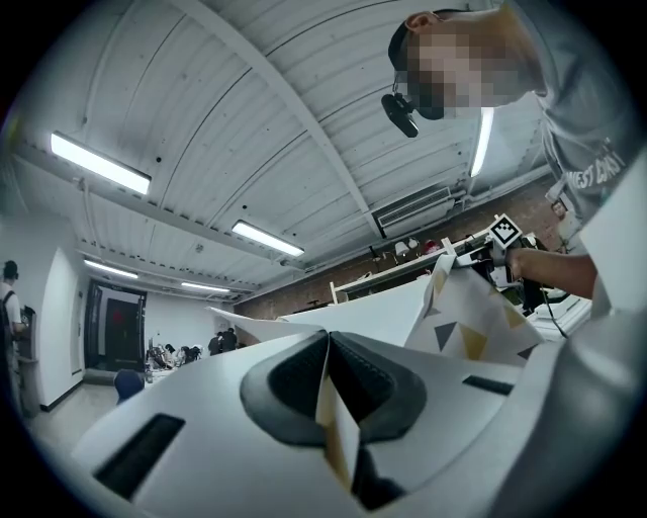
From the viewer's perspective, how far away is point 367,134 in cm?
130.5

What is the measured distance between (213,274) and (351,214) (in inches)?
141.75

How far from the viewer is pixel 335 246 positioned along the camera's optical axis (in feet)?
11.205

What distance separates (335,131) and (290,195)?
3.125 feet

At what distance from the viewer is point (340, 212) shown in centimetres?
242.0

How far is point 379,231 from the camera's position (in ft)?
9.182

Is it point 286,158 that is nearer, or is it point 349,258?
point 286,158

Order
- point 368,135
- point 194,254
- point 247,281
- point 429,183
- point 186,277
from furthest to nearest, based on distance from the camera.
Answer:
point 247,281 → point 186,277 → point 194,254 → point 429,183 → point 368,135

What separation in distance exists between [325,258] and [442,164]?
119.10 inches

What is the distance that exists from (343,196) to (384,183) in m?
0.638

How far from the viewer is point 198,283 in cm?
300.8

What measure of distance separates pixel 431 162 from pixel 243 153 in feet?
7.831

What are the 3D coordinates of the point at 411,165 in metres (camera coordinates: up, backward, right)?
(1.263, -1.741, 1.181)

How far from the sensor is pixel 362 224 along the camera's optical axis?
2840 mm

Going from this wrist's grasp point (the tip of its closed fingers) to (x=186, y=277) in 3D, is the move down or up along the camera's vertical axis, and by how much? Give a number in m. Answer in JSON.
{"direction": "down", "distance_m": 0.435}

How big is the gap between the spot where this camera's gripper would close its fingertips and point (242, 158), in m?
1.784

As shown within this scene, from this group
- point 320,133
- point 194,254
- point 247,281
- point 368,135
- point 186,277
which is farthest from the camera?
point 247,281

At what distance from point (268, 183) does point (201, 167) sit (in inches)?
29.95

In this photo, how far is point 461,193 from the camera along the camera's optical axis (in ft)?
6.822

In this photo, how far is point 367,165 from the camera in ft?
5.508

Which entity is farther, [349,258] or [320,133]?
[349,258]

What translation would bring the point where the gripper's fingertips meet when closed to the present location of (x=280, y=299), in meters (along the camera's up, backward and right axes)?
(-1.134, -3.951, -1.264)

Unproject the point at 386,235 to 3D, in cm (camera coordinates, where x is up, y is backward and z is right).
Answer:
(41.7, -273.5, 114.5)

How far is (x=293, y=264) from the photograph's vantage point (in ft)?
11.605

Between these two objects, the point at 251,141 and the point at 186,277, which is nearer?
the point at 251,141

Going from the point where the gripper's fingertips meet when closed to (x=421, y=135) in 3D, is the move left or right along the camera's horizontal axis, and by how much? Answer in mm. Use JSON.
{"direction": "right", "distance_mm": 1111}

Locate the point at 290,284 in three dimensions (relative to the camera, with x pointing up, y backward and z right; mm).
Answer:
(-745, -4034, -950)
